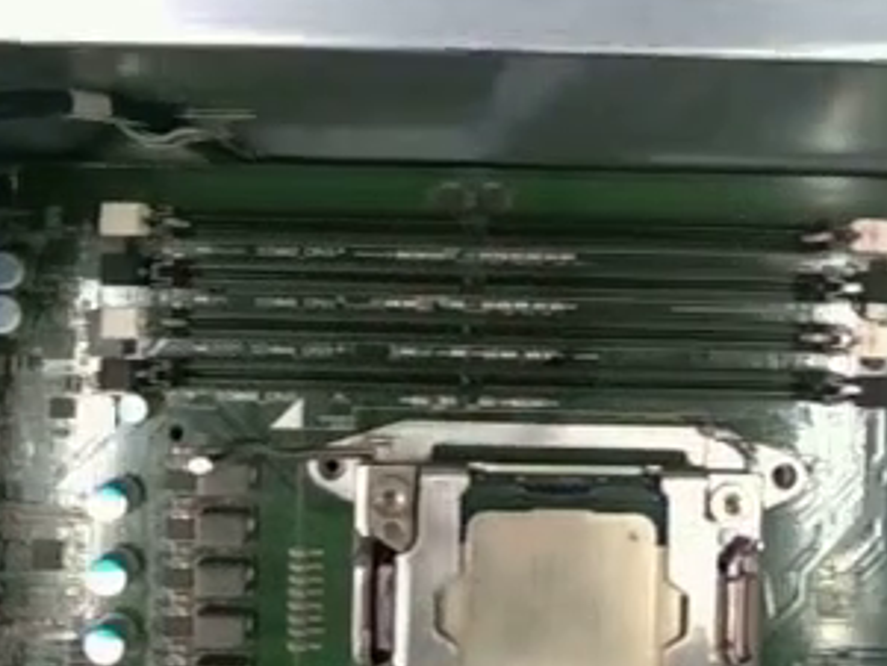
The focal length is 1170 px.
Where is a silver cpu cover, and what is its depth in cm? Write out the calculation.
Position in the image: (570, 558)
Opposite edges: (356, 600), (762, 614)
Size in pixels = √((762 - 356)² + (614 - 600)²) = 406 px
Physical size ≈ 8.3 cm
Depth = focal length · physical size / size in pixels = 1170 · 8.3 / 406 = 23.9 cm
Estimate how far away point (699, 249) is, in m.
0.241
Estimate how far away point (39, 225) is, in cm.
24.3
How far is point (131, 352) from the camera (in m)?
0.225
